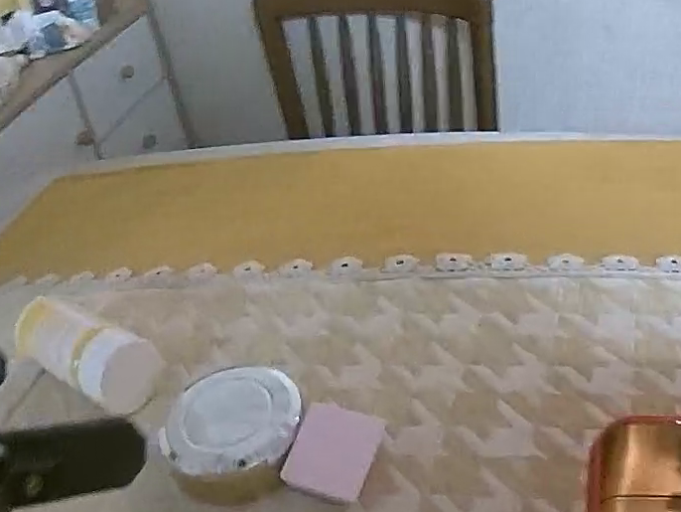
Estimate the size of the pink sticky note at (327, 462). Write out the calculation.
Physical size: about 4.4 cm
Edge pixels: (314, 495), (350, 410)
Size in pixels = sqrt((350 - 314)^2 + (495 - 410)^2) = 92 px
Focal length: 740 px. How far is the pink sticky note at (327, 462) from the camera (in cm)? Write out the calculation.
Distance from the camera = focal length * physical size / size in pixels = 740 * 4.4 / 92 = 35.4 cm
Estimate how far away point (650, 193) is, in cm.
49.3
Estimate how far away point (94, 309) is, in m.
0.494
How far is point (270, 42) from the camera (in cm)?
118.7
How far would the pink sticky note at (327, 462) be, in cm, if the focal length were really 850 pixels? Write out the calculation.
Distance from the camera = focal length * physical size / size in pixels = 850 * 4.4 / 92 = 40.7 cm
